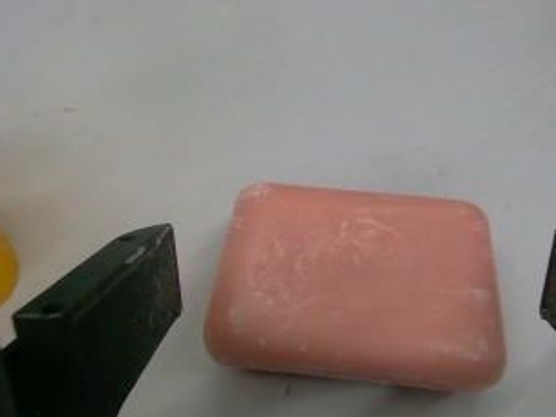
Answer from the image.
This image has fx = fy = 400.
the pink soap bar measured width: 2.0 inches
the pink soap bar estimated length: 2.8 inches
